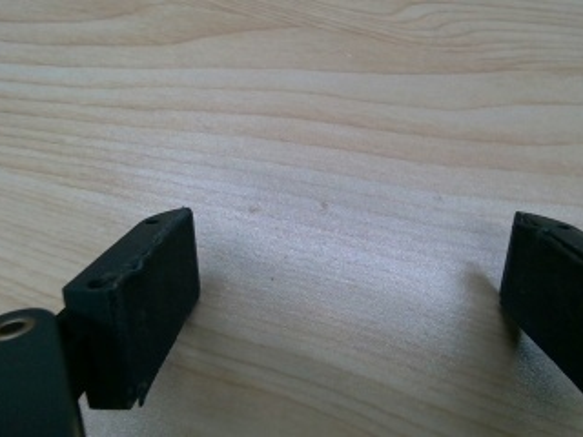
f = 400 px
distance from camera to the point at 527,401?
From where the picture was taken, the point at 527,401 is about 8.7cm away.
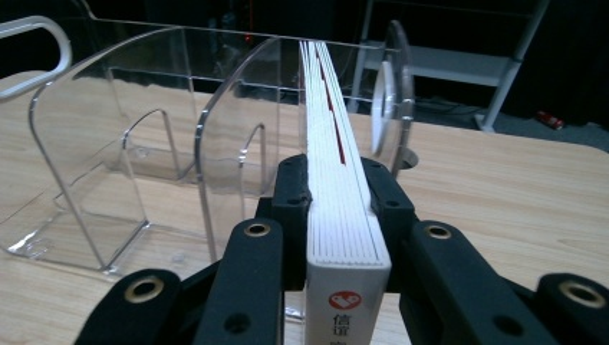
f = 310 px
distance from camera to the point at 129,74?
From where the picture was taken, the point at 129,74 is about 19.4cm away.
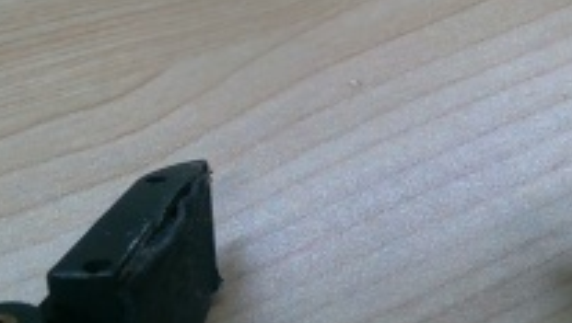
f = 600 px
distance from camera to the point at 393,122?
From where the picture was taken, the point at 393,122 is about 12.1cm away.
